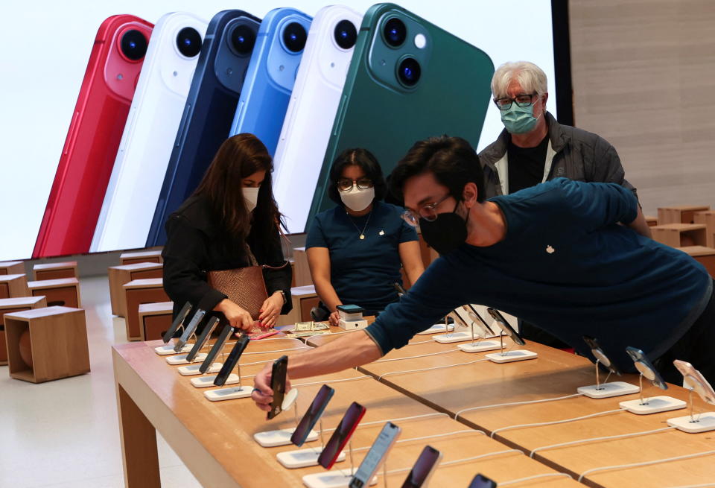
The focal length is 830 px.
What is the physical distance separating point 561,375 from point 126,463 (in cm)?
166

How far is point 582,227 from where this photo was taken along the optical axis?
1.96 meters

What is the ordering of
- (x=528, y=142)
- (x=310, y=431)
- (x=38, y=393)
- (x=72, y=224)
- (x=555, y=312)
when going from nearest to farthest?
(x=310, y=431), (x=555, y=312), (x=528, y=142), (x=38, y=393), (x=72, y=224)

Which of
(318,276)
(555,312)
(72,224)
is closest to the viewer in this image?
(555,312)

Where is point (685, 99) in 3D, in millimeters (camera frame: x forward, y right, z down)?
(11125, 4418, -1946)

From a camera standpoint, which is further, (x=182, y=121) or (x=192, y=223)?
(x=182, y=121)

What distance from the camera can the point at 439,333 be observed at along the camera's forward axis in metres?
2.74

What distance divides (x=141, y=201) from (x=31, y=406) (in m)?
4.38

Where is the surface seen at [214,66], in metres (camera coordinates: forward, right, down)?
(8.72, -1.51, -1.87)

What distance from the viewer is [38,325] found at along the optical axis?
5059 mm

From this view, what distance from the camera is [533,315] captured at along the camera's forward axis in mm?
2027

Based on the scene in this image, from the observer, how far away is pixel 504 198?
1969mm

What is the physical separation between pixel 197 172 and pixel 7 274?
2.18 m

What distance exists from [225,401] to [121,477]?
1.55 m

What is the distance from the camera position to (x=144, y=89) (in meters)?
8.55

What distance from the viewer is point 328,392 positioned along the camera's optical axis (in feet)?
5.08

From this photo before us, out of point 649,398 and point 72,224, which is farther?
point 72,224

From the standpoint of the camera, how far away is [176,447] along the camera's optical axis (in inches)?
78.5

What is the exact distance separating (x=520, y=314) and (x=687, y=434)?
56cm

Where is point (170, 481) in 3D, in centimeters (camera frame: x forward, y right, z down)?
(325, -73, 93)

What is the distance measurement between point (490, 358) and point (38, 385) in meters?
3.57

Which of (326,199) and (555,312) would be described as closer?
(555,312)

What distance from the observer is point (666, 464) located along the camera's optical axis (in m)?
1.42
